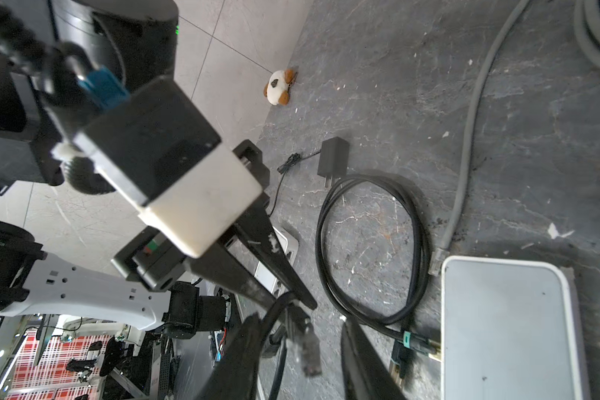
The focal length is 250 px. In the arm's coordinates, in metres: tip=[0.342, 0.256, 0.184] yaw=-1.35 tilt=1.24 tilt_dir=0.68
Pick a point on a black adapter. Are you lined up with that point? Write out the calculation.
Black adapter: at (332, 157)
Where the gripper would land if lowered straight down: (464, 334)
Error right in the picture ≈ -0.103 m
Error up in the picture ≈ 0.202 m
Picture right, in the arm's axes = (cos(yaw), sin(yaw)) = (cos(-1.35), sin(-1.35)) = (0.219, -0.976)
Picture up, in the arm's axes = (-sin(yaw), cos(yaw)) = (0.976, 0.219)
Move = error right × picture right + error up × picture up = -0.103 × (0.219, -0.976) + 0.202 × (0.976, 0.219) = (0.175, 0.145) m
Target = tip + move = (0.342, 0.256) + (0.175, 0.145) = (0.517, 0.401) m
Length of the move = √(0.175² + 0.145²) = 0.227 m
Lined up (within 0.02 m)? 0.227 ≥ 0.02, so no
